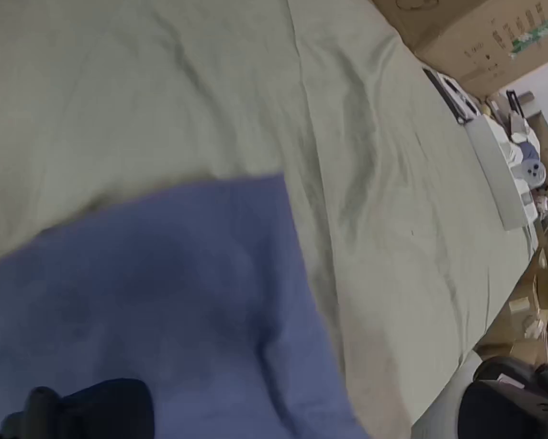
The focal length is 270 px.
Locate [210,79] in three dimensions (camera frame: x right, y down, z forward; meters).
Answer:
(-0.059, -0.126, 0.224)

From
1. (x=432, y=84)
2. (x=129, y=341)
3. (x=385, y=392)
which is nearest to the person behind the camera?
(x=129, y=341)

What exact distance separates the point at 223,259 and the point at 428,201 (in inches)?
11.34

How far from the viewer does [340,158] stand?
259mm

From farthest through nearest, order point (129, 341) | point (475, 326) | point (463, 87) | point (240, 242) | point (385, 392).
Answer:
1. point (463, 87)
2. point (475, 326)
3. point (385, 392)
4. point (240, 242)
5. point (129, 341)

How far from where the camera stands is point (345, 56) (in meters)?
0.345

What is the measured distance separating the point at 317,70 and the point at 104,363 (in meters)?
0.344

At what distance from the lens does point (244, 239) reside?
175mm

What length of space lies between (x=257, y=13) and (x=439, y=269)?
40.5 centimetres

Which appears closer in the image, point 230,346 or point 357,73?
point 230,346

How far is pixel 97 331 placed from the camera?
12.5 cm

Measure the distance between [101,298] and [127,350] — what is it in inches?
1.28

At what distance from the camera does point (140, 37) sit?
0.208m

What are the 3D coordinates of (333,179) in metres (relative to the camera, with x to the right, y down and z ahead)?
(0.054, -0.038, 0.245)

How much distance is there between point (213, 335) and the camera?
5.93 inches

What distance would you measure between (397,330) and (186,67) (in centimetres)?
31.5

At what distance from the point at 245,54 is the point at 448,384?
44.6 centimetres

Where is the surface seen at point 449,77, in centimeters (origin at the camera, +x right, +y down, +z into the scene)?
(50.9, -45.2, 64.3)

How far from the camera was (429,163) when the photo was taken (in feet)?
1.182

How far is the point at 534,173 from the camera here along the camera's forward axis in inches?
17.17

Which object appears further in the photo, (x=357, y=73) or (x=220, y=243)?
(x=357, y=73)

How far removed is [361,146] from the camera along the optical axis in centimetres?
28.1
